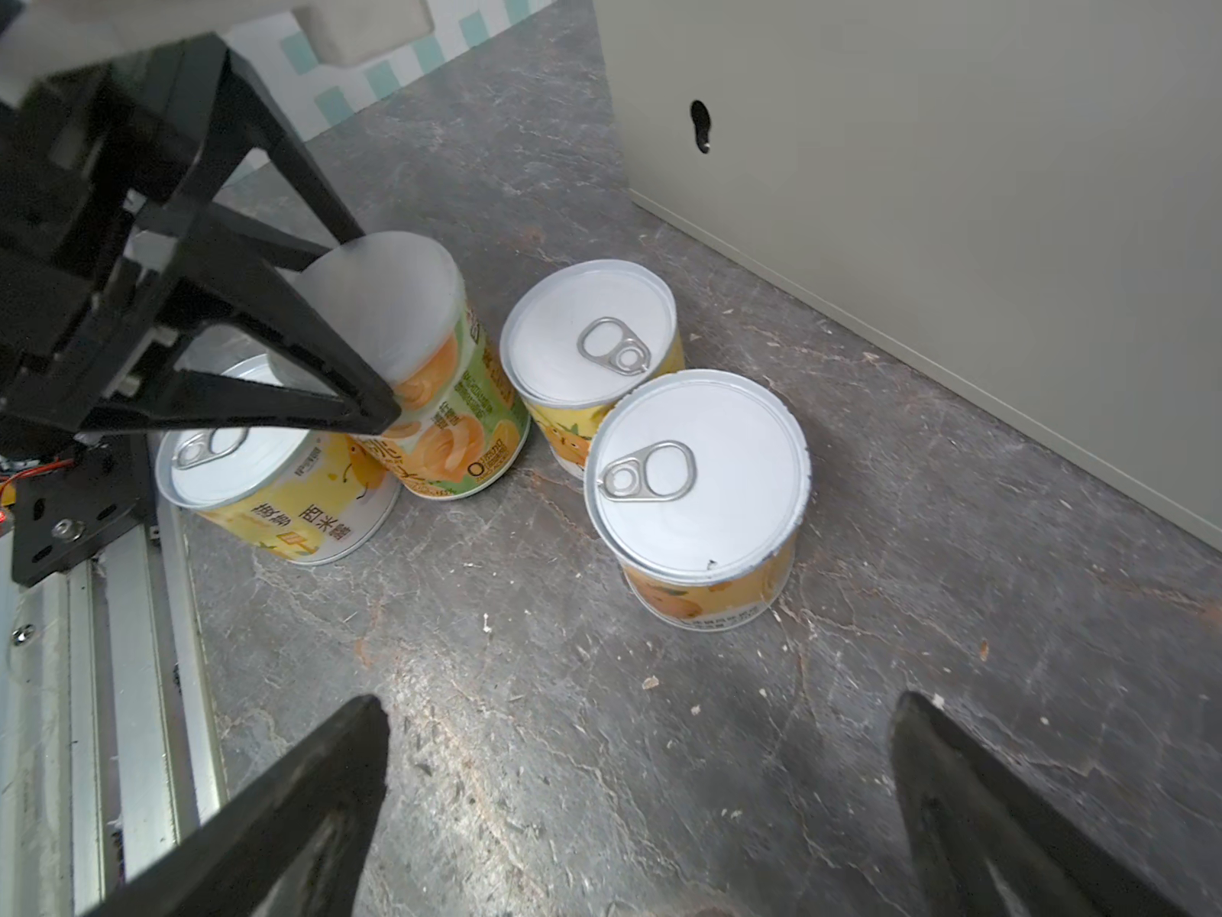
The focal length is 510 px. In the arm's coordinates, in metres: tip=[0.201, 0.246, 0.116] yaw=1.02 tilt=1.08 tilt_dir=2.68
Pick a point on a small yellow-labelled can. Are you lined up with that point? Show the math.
Small yellow-labelled can: at (432, 373)
Going straight down, the gripper lands at: (685, 770)
Gap right in the image ≈ -0.079 m
Gap up in the image ≈ 0.115 m
Image right, in the arm's axes = (cos(yaw), sin(yaw)) = (cos(1.02), sin(1.02)) = (0.523, 0.852)
Image up, in the arm's axes = (-sin(yaw), cos(yaw)) = (-0.852, 0.523)
Move = gap right · image right + gap up · image up = -0.079 · (0.523, 0.852) + 0.115 · (-0.852, 0.523) = (-0.139, -0.007) m
Target = tip + move = (0.201, 0.246) + (-0.139, -0.007) = (0.062, 0.239) m
Length of the move = √((-0.139)² + (-0.007)²) = 0.139 m
Lined up (within 0.02 m)? 0.139 ≥ 0.02, so no
